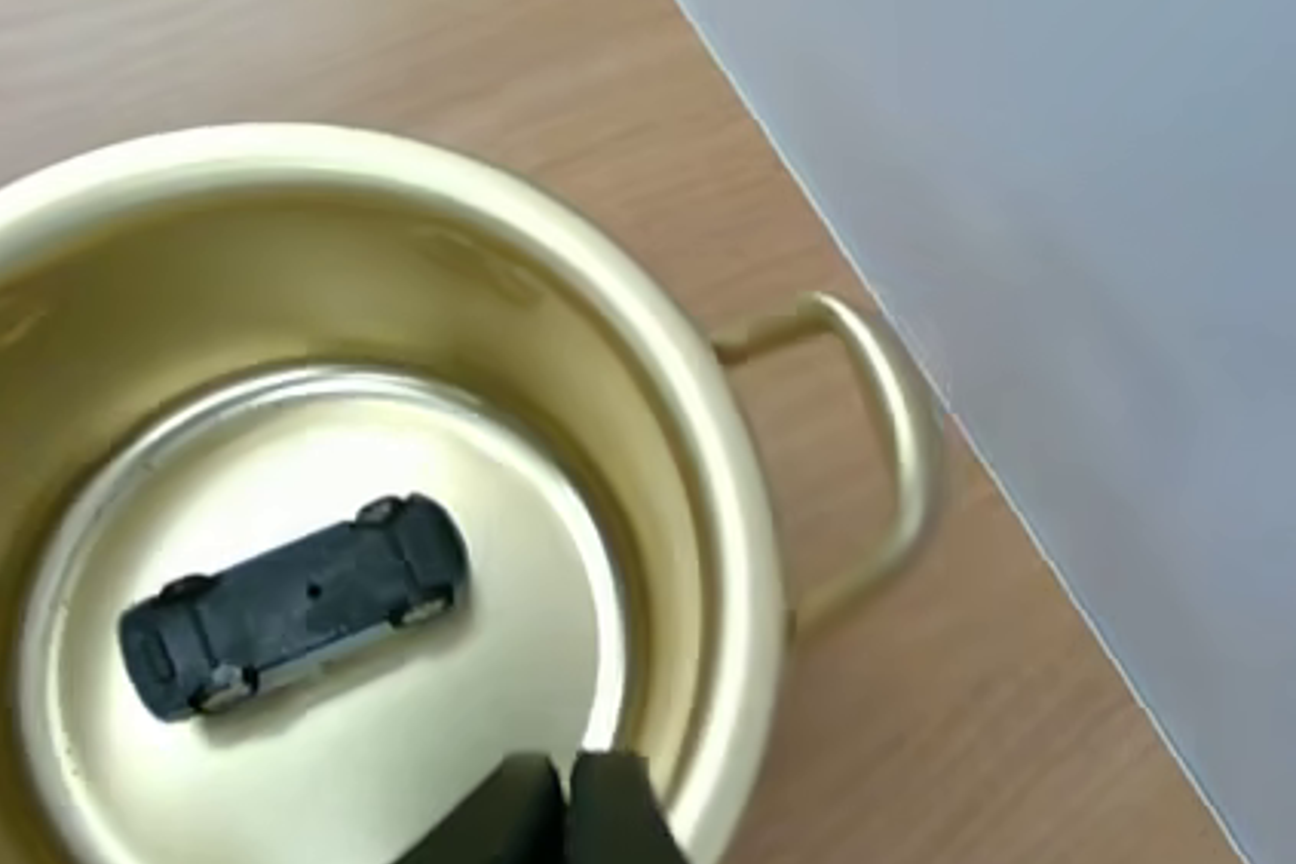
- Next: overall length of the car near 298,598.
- Approximately 68 mm.
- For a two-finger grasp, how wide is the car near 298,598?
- It's about 25 mm across.
